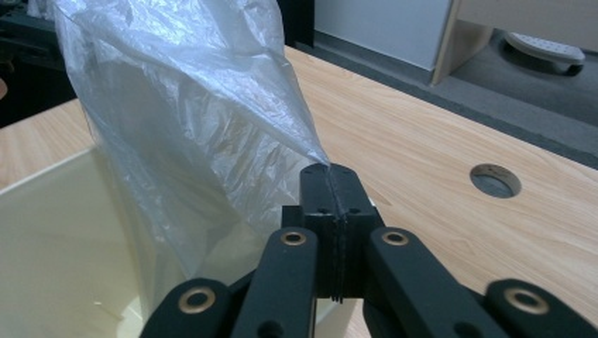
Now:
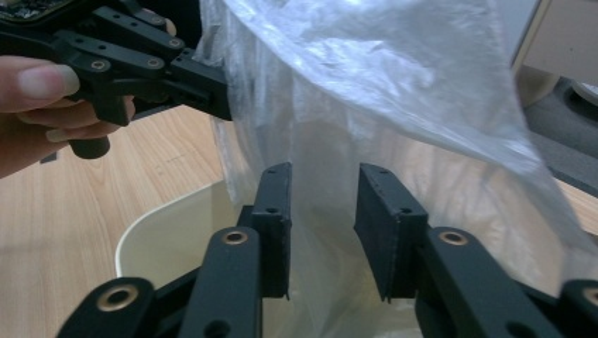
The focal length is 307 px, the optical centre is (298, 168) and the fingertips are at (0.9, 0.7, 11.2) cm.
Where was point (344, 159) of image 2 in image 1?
[174, 101]
